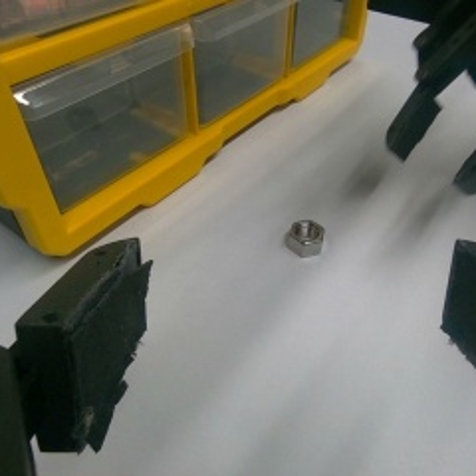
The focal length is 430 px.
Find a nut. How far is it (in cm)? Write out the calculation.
Pixel: (306, 235)
Edge pixels: (286, 238), (322, 238)
Size in pixels = 322 - 286 = 36 px
Actual size ≈ 2.2 cm
Depth = focal length * actual size / size in pixels = 430 * 2.2 / 36 = 26.3 cm
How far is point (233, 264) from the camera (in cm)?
26.3
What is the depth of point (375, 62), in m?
0.469
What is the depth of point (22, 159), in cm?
20.3
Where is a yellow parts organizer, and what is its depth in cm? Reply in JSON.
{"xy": [92, 110], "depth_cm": 23.8}
